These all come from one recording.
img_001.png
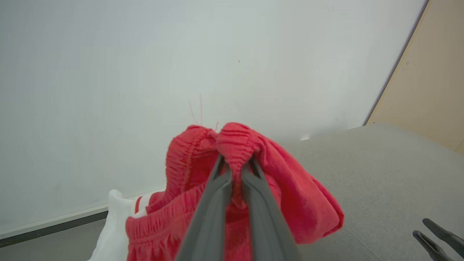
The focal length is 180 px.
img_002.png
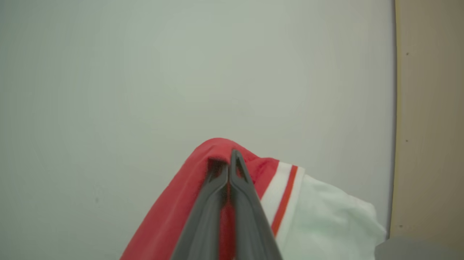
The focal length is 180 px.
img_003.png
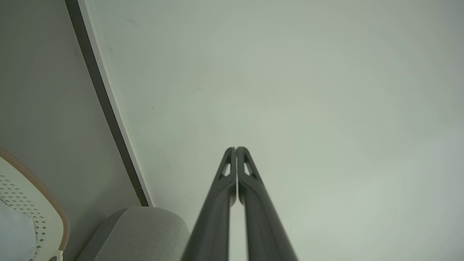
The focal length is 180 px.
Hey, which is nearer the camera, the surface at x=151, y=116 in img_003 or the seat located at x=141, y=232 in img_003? the seat located at x=141, y=232 in img_003
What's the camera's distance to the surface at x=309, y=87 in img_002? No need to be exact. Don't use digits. sixty centimetres
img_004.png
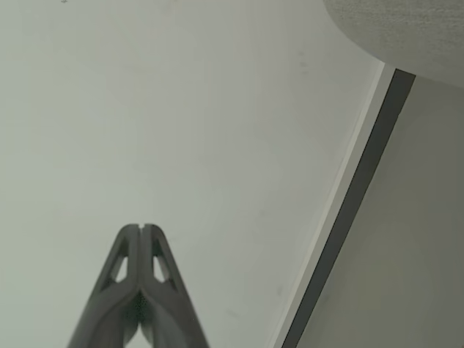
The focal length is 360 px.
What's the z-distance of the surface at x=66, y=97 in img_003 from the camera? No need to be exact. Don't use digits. fifty-three centimetres
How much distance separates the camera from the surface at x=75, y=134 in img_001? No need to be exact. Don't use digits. fifty centimetres
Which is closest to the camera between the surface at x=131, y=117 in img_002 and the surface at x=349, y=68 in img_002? the surface at x=131, y=117 in img_002
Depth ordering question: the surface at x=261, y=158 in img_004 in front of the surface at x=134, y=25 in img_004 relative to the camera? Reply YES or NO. NO
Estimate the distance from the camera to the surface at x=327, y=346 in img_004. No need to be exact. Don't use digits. eighty-four centimetres
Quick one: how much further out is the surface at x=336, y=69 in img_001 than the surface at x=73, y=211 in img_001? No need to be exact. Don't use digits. thirty-seven centimetres
